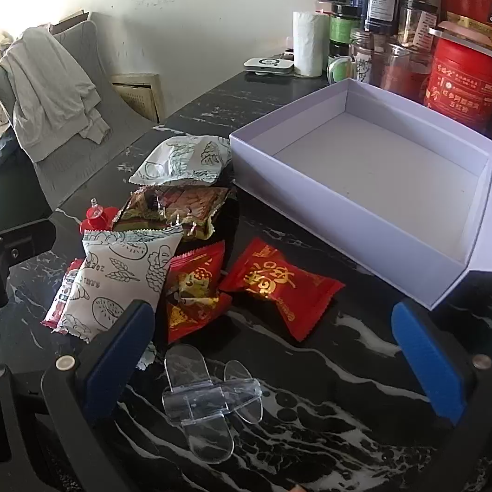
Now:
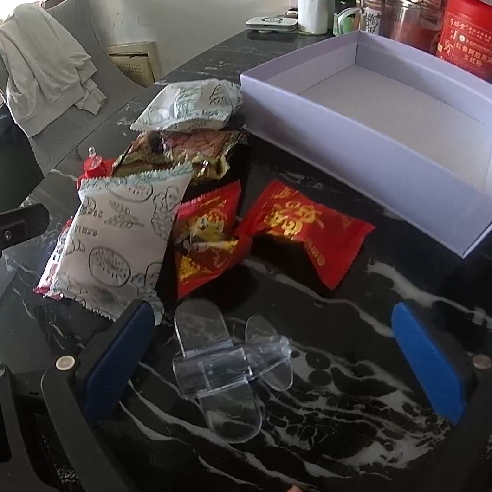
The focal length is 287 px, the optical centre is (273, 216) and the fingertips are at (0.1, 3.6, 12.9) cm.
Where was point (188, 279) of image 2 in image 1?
[177, 326]
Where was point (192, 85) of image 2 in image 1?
[185, 143]
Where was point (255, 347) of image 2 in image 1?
[232, 386]
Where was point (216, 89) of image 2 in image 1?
[207, 147]
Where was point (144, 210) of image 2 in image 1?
[139, 267]
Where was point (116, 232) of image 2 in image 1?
[116, 285]
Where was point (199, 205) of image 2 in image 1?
[189, 259]
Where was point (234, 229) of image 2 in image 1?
[219, 283]
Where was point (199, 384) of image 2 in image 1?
[184, 414]
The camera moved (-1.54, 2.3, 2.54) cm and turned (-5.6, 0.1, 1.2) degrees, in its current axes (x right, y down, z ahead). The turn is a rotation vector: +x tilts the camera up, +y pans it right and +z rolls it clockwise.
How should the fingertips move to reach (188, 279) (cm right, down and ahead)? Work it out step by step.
Match in image 1: (177, 326)
Lens distortion: too large to triangulate
Estimated depth ≈ 16.5 cm
Right of the camera ≈ -5.1 cm
Down from the camera ≈ 3.8 cm
Offset = (right, down, depth) - fingertips = (-5.1, 3.8, 16.5) - (0.1, 3.6, 12.9) = (-5.2, 0.2, 3.6) cm
Between the fingers? no
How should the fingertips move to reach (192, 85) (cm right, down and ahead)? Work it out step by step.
Match in image 1: (185, 143)
Lens distortion: too large to triangulate
Estimated depth ≈ 23.8 cm
Right of the camera ≈ -7.5 cm
Down from the camera ≈ -12.1 cm
Offset = (right, down, depth) - fingertips = (-7.5, -12.1, 23.8) - (0.1, 3.6, 12.9) = (-7.6, -15.7, 10.9) cm
Between the fingers? no
